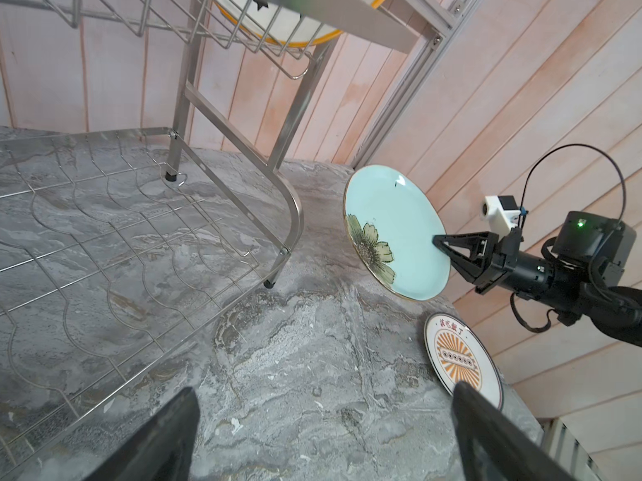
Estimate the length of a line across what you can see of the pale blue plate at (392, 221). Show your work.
Actual span ≈ 19.2 cm
Edges: (360, 169), (434, 296)
Span in pixels = √((434 - 360)² + (296 - 169)²) = 147 px
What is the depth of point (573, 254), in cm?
34.8
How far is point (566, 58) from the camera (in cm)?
49.3
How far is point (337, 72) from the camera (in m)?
0.577
